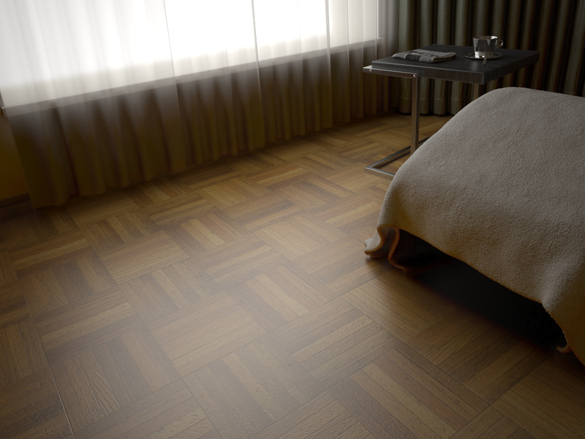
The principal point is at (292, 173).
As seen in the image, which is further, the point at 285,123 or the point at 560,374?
the point at 285,123

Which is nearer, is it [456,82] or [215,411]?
[215,411]

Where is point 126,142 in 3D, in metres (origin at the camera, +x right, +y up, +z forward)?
(-0.76, 0.14, 2.31)

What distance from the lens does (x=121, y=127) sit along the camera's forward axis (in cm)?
227

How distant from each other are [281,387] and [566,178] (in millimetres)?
848

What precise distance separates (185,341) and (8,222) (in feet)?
4.00

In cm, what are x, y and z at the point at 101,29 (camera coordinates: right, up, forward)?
(-79, 60, 209)

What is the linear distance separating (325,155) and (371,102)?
0.65 m

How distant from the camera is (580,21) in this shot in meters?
2.85

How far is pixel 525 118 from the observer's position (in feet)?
4.74

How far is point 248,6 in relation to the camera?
95.9 inches

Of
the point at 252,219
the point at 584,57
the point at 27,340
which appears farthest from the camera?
the point at 584,57

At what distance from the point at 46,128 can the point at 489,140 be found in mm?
1688

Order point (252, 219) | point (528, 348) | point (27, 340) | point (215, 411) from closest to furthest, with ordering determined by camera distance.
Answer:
point (215, 411)
point (528, 348)
point (27, 340)
point (252, 219)

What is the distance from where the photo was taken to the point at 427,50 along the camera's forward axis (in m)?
2.25

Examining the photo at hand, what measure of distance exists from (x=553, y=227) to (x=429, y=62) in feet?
3.60

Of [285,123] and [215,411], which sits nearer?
[215,411]

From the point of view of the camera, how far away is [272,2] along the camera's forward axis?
8.32 ft

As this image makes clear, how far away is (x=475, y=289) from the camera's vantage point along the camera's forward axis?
1511mm

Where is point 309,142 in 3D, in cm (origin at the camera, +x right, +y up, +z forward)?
(10, 18, 284)

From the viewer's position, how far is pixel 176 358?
1325mm

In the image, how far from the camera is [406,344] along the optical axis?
4.32ft

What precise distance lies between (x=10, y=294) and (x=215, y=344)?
2.54 feet
